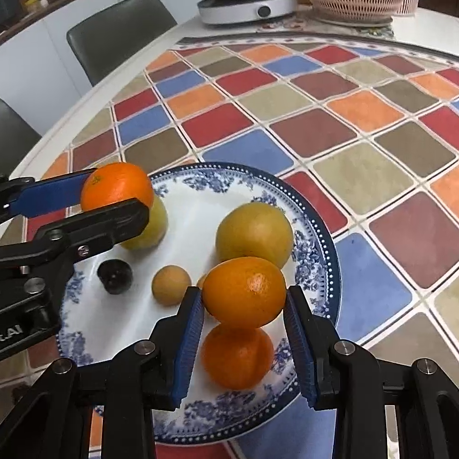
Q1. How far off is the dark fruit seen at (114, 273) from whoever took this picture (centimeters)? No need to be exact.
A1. roughly 19 centimeters

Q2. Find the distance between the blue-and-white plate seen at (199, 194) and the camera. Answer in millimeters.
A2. roughly 237 millimeters

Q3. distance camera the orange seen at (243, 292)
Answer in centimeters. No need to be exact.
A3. roughly 11 centimeters

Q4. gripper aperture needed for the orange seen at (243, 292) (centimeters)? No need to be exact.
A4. roughly 4 centimeters

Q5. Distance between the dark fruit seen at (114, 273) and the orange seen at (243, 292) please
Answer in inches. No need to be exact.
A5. roughly 5 inches

